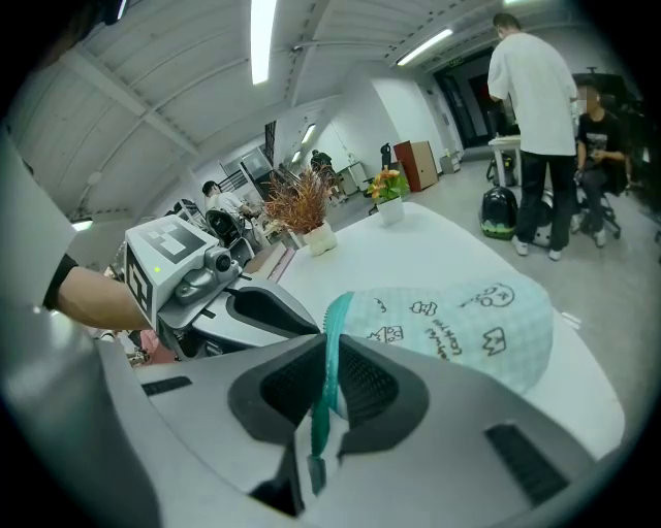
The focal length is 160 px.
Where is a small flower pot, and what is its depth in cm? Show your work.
Position in the image: (320, 239)
Edge pixels: (309, 246), (333, 232)
Size in pixels = sqrt((333 - 309)^2 + (246 - 232)^2) = 28 px
Real size ≈ 8.5 cm
Distance from the camera = focal length * real size / size in pixels = 160 * 8.5 / 28 = 48.6 cm
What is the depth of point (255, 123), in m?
2.136
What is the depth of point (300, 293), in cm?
36.1
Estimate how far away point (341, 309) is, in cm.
13.2
